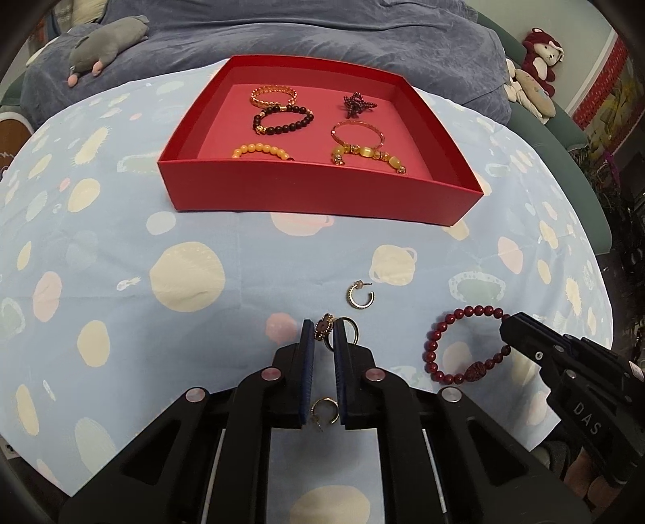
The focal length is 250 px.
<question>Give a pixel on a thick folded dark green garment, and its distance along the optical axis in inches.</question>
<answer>I can't find the thick folded dark green garment in this picture.</answer>
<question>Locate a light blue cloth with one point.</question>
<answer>[120, 262]</answer>
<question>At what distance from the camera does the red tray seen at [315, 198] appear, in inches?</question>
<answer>From the viewpoint of this photo, the red tray seen at [315, 198] is 6.6in away.</answer>
